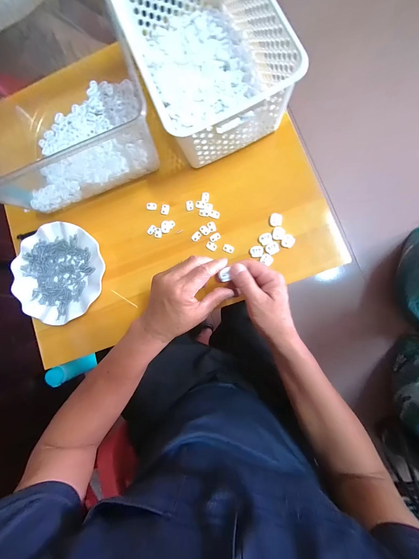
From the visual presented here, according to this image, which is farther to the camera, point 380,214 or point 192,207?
point 380,214

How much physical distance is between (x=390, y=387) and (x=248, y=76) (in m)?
0.986

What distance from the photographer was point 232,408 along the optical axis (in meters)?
0.360

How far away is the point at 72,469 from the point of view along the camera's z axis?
11.48 inches

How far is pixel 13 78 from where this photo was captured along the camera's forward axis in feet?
2.157

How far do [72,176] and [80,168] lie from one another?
0.074ft

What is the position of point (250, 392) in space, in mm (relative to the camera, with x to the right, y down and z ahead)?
(78, 213, 415)

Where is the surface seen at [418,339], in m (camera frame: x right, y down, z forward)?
(0.710, 0.203, 0.743)

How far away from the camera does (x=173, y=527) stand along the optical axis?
19.7 cm

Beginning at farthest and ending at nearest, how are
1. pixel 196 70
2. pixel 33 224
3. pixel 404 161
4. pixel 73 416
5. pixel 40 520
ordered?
pixel 404 161
pixel 33 224
pixel 196 70
pixel 73 416
pixel 40 520

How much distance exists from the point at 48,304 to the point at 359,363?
1.082 metres

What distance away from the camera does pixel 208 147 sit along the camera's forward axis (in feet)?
1.171

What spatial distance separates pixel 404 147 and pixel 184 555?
6.491 feet

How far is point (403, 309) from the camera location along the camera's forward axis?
78.3 centimetres

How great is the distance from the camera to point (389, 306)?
0.809 metres

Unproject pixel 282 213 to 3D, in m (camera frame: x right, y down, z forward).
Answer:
(0.128, -0.116, 0.385)

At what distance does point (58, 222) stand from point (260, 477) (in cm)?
50.3

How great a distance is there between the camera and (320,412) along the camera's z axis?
294 mm

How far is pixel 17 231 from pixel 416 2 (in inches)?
90.61

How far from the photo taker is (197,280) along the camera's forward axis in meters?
0.277

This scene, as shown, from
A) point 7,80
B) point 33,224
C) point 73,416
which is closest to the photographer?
point 73,416

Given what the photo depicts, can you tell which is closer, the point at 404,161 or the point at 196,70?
the point at 196,70

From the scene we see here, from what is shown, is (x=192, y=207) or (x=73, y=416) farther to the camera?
(x=192, y=207)
